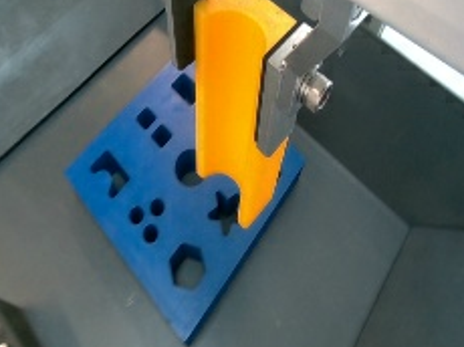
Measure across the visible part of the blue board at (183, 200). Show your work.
Real size ≈ 23.1 cm
Edge pixels: (101, 134), (247, 251)
Size in the image = √((247 - 101)² + (251 - 134)²) = 187 px
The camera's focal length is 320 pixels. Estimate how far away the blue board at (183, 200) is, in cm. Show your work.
Distance from the camera = focal length × real size / size in the image = 320 × 23.1 / 187 = 39.5 cm
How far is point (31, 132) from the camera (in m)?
0.496
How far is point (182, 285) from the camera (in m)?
0.401
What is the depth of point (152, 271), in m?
0.364
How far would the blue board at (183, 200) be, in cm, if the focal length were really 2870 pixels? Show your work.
Distance from the camera = focal length × real size / size in the image = 2870 × 23.1 / 187 = 354.5 cm
